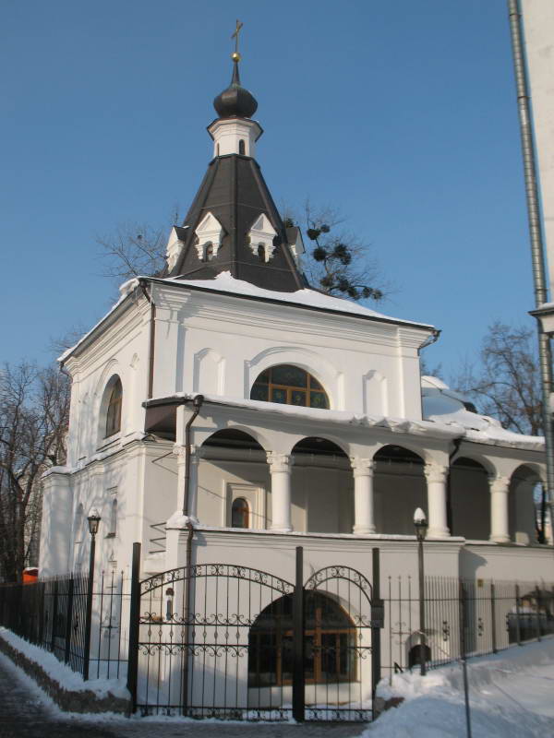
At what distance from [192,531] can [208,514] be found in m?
3.90

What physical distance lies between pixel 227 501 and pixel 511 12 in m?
13.2

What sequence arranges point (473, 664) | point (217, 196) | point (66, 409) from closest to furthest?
point (473, 664), point (217, 196), point (66, 409)

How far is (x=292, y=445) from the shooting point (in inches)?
656

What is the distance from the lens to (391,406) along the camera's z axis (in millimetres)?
20797

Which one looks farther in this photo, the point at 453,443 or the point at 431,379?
the point at 431,379

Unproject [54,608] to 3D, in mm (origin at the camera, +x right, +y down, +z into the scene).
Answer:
(-3915, 4207, 14742)

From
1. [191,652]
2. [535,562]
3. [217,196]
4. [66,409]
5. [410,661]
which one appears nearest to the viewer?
[191,652]

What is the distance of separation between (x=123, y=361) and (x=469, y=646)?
10.1 meters

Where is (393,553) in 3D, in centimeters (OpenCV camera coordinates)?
(228, 362, 1641)

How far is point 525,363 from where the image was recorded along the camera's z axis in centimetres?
3177

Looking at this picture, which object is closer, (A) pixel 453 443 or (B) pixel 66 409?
(A) pixel 453 443

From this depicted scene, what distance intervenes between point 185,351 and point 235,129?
29.9ft

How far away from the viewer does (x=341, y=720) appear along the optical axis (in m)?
11.2

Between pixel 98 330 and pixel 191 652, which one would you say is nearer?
pixel 191 652

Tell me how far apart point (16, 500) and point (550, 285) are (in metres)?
28.6

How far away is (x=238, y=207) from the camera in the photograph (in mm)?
22656

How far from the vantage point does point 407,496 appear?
827 inches

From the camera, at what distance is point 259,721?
10930 mm

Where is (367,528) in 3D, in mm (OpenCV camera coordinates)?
(1793, 3172, 16719)

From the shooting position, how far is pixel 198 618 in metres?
14.4

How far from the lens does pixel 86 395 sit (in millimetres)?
22953

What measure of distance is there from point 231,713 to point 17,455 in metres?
23.5
